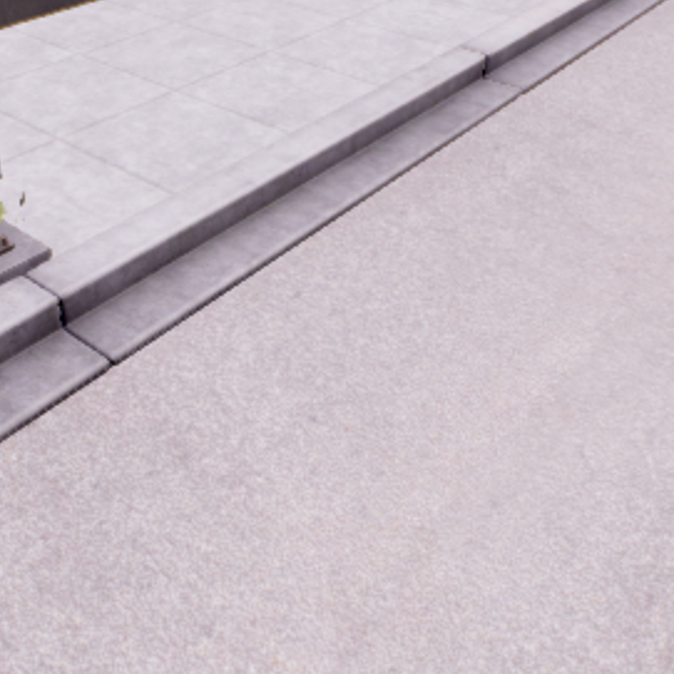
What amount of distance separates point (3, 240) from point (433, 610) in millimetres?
2963

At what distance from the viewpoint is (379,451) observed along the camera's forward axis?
13.0ft

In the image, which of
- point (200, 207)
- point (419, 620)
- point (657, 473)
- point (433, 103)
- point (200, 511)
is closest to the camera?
point (419, 620)

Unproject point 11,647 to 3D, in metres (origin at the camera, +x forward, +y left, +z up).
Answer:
(2.98, 1.26, -1.19)

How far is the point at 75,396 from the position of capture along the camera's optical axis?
13.2 ft

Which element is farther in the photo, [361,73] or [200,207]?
[361,73]

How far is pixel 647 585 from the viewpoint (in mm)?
3574

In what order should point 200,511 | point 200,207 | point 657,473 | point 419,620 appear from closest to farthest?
point 419,620, point 200,511, point 657,473, point 200,207

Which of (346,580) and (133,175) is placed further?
(133,175)

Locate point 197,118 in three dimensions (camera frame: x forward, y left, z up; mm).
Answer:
(6103, 1116, 1734)

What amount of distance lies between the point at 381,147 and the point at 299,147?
0.86m

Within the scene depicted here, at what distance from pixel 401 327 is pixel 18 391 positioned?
85.9 inches

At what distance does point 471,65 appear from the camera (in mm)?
7312

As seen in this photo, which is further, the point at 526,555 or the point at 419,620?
the point at 526,555

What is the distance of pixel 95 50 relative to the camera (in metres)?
7.07

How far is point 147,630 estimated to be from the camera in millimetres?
3111

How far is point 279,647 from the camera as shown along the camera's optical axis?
10.3 feet

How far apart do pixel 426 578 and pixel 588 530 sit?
794mm

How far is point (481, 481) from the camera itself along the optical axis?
154 inches

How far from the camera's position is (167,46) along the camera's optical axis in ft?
23.9

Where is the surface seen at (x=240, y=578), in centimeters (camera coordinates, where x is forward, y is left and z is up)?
(334, 42, -100)

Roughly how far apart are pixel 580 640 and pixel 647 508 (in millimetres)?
824

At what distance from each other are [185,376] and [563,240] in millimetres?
2845
